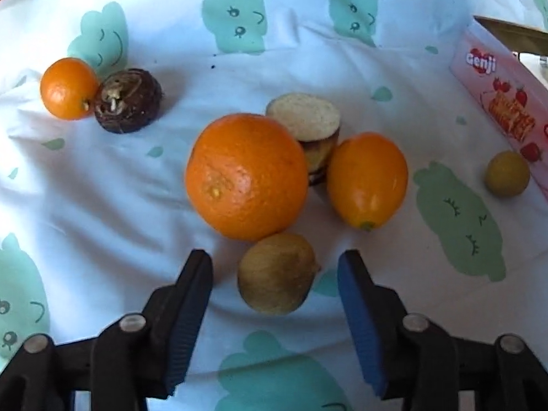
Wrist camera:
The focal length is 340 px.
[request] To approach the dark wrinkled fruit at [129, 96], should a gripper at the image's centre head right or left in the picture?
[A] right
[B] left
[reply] B
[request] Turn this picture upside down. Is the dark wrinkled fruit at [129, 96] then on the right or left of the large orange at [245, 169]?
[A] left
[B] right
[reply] B
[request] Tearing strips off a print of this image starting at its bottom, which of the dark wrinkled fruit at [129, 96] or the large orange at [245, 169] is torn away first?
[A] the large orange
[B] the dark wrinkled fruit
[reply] A
